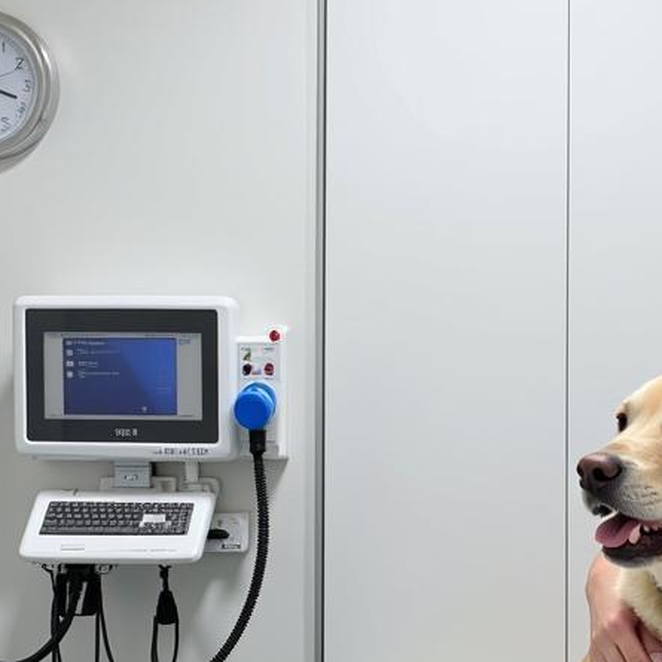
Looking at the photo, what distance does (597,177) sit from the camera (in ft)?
8.33

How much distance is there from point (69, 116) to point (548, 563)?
1420mm

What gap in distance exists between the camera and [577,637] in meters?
2.44

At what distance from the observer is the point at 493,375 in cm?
253

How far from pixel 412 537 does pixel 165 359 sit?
2.10 feet

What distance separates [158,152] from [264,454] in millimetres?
704

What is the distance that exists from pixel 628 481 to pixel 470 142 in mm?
1430

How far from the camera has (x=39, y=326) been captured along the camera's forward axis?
2591mm

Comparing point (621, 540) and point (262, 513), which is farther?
point (262, 513)

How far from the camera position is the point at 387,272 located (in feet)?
8.46

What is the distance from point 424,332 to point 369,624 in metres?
0.63

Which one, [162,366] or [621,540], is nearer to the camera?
[621,540]

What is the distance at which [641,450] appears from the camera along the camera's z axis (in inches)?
51.6

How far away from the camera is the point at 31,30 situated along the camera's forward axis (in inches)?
108

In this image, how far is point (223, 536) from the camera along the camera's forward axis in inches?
101

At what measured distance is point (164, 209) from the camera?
269 cm

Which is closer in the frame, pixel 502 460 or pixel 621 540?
pixel 621 540

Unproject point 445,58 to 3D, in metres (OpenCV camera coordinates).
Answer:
(0.25, -0.57, 2.61)

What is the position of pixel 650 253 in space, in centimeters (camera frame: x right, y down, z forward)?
(68, -16, 251)

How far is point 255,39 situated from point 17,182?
23.9 inches

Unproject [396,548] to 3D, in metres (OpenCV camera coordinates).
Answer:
(0.14, 0.46, 2.53)
